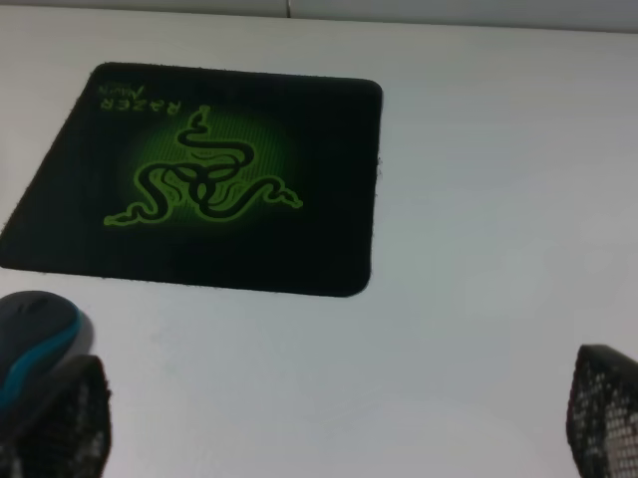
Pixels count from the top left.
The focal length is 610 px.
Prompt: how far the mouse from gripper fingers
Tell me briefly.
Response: About 31.9 cm straight-line.

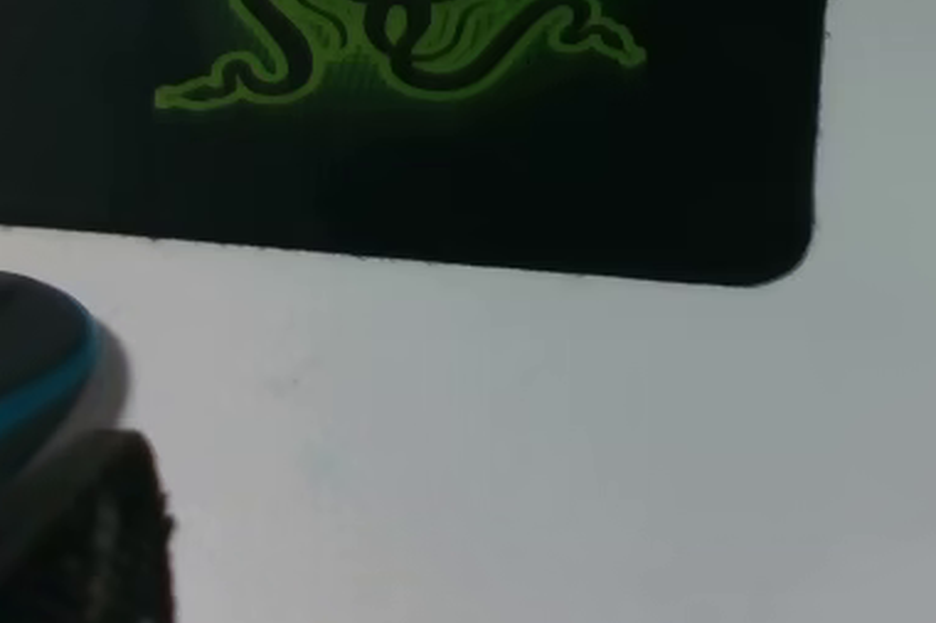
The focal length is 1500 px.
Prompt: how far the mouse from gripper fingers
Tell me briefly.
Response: About 31.7 cm straight-line.

